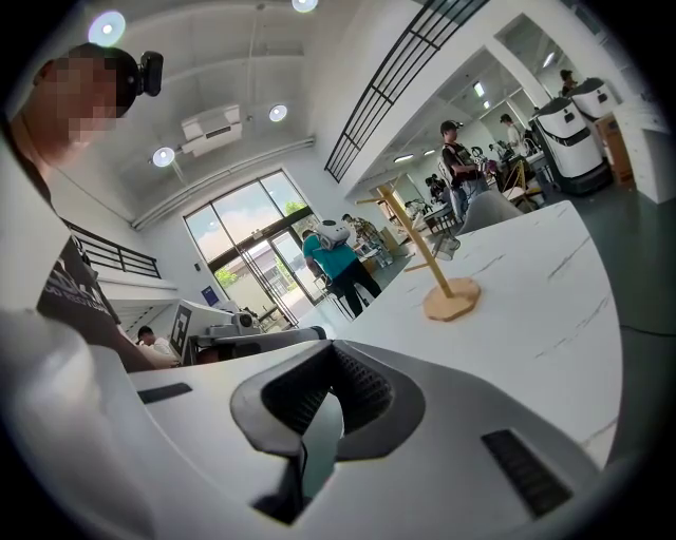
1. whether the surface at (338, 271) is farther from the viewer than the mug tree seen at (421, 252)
Yes.
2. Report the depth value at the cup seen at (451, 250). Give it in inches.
The depth is 13.2 inches.
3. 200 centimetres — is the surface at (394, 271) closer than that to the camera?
No.
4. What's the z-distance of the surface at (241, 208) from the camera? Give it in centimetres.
It's roughly 411.6 centimetres from the lens.
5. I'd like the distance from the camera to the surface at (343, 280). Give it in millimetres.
It's about 2080 millimetres away.
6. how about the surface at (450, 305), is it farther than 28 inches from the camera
No.
